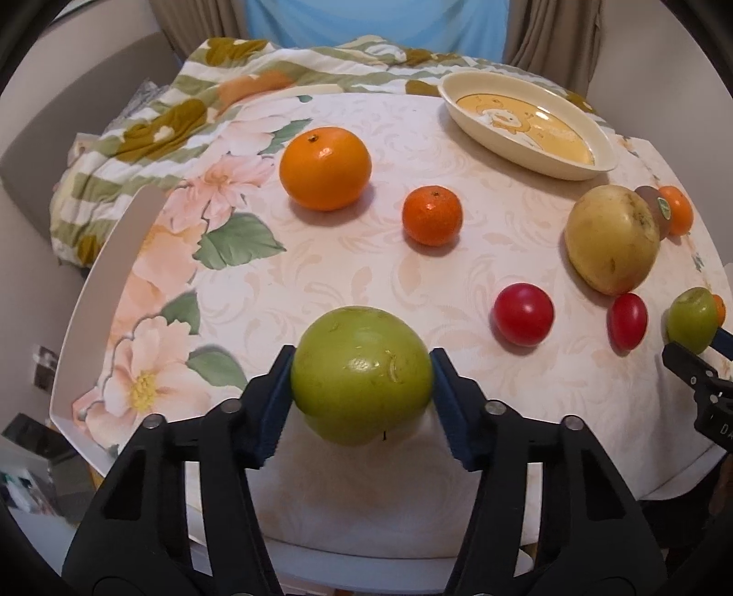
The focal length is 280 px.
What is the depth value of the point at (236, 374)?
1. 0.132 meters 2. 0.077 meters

1

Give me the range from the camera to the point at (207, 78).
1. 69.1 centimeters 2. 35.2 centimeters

1

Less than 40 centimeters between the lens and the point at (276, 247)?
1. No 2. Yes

2

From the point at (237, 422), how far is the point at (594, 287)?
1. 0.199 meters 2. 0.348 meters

1

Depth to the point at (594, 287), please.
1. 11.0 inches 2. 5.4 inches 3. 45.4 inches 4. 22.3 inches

2

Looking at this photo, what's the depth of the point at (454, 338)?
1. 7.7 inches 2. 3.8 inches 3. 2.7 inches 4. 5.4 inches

4

